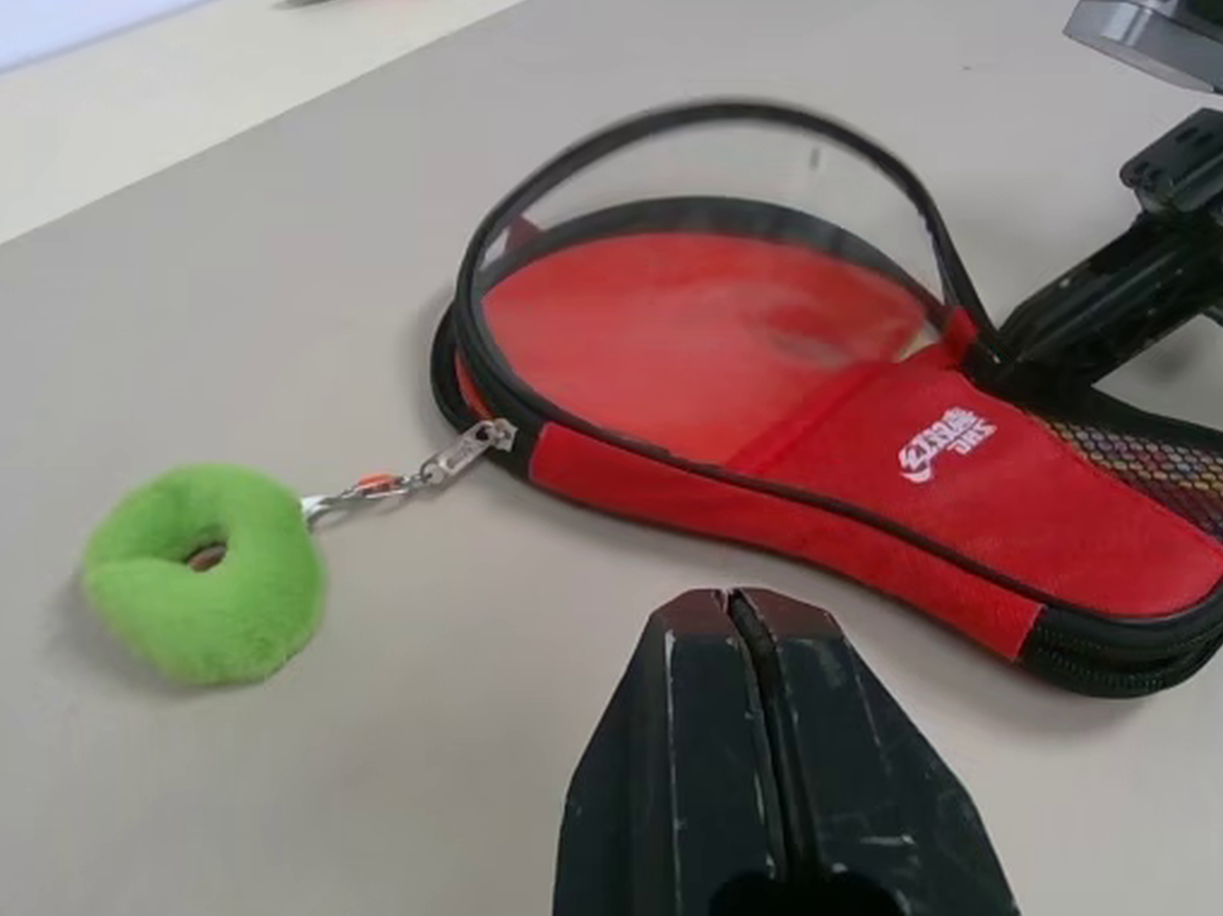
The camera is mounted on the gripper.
**If the fuzzy green charm were pushed sideways toward the image's nearest edge, would it go right or left?**
left

**If the camera turned toward the fuzzy green charm and badly overshot, from which edge of the view would the fuzzy green charm leave, right or left?**
right

**If arms enter from the left and right edges of the photo and the nearer arm always does the grasp, should the left arm take the white logo?**
no

